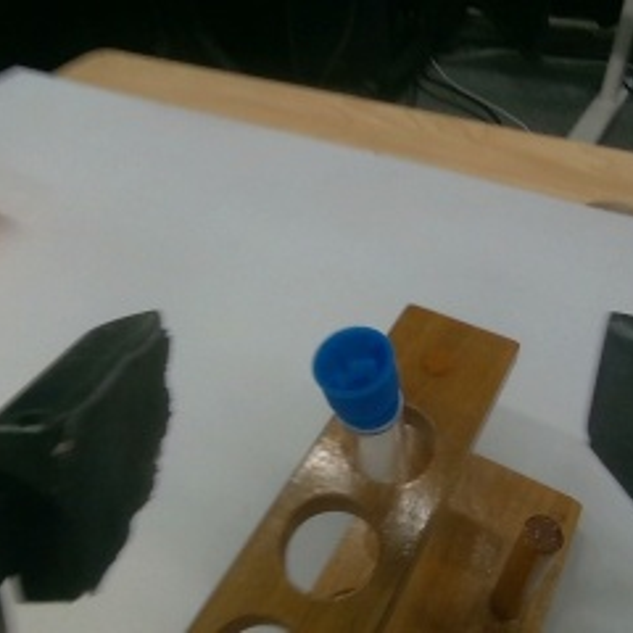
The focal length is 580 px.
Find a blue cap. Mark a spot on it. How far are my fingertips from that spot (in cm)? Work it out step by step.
Where the fingertips would meet: at (366, 349), depth: about 11.2 cm
Blue cap: at (354, 360), depth: about 11.4 cm
Ahead = object depth - fingertip depth = 11.4 - 11.2 = 0.2 cm
Right of the fingertips: about -0.2 cm
Down from the fingertips: about 0.2 cm
Distance = sqrt(ahead^2 + right^2 + down^2) = sqrt(0.2^2 + (-0.2)^2 + 0.2^2) = 0.3 cm
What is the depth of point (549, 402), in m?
0.244
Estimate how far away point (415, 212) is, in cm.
34.0
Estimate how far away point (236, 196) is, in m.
0.371
